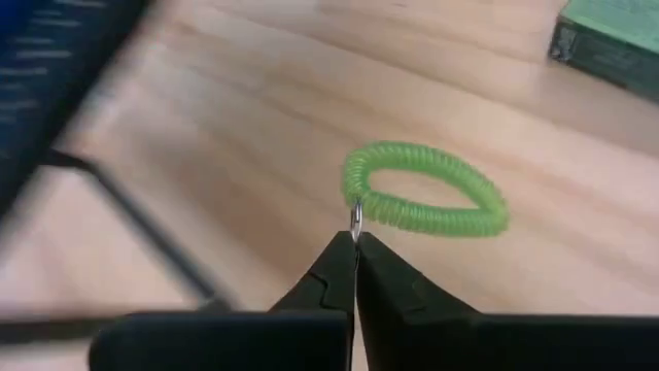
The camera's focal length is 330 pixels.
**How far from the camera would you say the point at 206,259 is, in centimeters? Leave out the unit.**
21.5

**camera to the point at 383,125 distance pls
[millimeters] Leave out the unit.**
194

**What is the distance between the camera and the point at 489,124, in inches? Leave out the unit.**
6.7

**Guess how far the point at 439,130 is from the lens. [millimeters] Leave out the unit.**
180

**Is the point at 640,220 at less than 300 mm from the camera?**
Yes

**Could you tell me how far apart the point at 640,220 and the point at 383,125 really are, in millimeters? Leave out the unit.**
123

